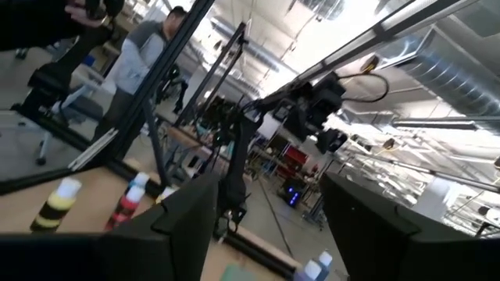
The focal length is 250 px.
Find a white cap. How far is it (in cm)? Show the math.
Pixel: (70, 186)
Edges: (63, 197), (73, 179)
Apparent size = √((73 − 63)² + (197 − 179)²) = 21 px
Actual size ≈ 2.9 cm
Depth = focal length × actual size ÷ apparent size = 250 × 2.9 ÷ 21 = 34.5 cm
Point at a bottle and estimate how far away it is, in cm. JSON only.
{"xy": [129, 201], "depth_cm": 48.3}
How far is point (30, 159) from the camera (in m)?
1.992
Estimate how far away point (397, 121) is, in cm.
434.9
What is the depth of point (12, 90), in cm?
295.4
